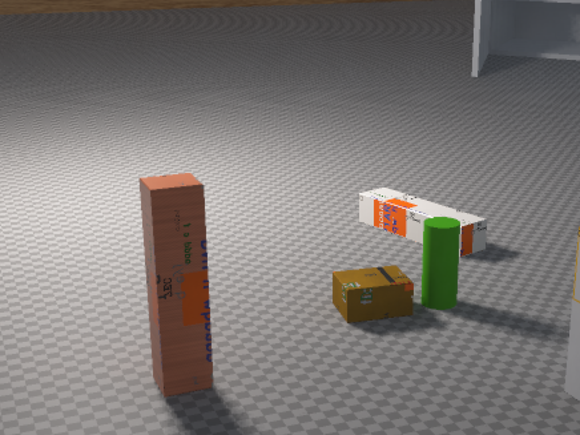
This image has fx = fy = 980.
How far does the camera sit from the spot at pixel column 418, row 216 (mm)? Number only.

1190

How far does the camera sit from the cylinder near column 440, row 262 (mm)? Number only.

986

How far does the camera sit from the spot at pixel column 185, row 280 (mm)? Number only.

813

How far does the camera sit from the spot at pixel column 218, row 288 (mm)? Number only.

1072

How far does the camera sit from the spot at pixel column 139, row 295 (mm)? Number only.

1055

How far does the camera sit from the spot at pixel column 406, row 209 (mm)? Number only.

1205

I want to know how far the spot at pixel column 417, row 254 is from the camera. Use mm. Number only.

1161

